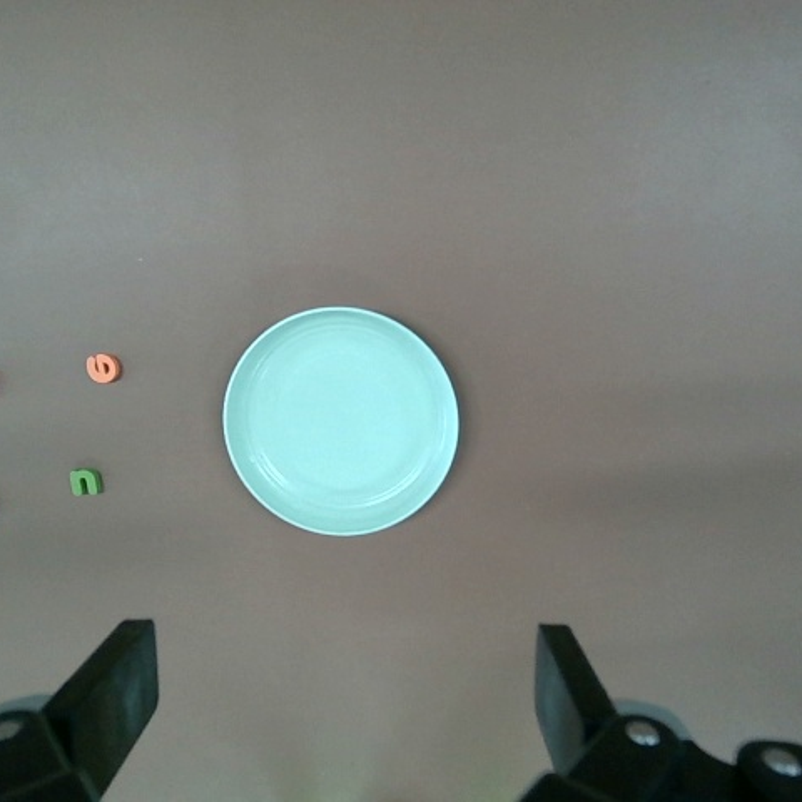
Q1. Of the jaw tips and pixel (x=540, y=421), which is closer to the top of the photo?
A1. Pixel (x=540, y=421).

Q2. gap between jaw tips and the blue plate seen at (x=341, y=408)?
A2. 40.1 centimetres.

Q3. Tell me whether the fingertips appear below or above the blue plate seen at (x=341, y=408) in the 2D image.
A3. Below.

